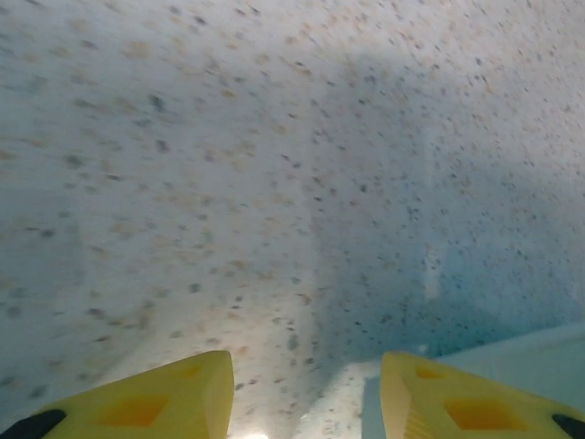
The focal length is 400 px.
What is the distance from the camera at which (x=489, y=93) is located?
20.6 centimetres

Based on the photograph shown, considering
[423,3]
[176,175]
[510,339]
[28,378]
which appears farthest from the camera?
[510,339]

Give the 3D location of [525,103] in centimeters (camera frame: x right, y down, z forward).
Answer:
(13.7, -6.8, 22.9)

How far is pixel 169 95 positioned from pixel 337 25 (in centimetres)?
7.3

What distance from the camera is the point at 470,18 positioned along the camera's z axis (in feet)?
0.658

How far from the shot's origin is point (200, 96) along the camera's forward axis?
0.116 metres

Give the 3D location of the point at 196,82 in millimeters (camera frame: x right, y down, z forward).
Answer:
(-28, -40, 116)

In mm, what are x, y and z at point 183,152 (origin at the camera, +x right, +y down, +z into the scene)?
(-31, -19, 113)

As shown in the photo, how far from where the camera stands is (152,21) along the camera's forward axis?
0.360 feet

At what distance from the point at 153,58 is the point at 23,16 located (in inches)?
1.16

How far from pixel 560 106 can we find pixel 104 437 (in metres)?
0.304

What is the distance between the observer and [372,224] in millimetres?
153

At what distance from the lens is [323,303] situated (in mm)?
138

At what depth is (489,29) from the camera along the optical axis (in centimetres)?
21.0

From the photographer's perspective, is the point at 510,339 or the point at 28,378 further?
the point at 510,339

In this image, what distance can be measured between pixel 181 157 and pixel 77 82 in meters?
0.031

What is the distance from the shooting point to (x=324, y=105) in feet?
0.468

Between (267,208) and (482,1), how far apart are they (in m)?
0.176

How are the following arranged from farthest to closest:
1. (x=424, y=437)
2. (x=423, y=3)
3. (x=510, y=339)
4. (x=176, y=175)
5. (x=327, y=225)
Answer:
(x=510, y=339)
(x=423, y=3)
(x=327, y=225)
(x=176, y=175)
(x=424, y=437)

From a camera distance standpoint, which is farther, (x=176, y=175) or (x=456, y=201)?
(x=456, y=201)

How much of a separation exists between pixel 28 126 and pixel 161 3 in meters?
0.050

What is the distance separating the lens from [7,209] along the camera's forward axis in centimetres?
8.9
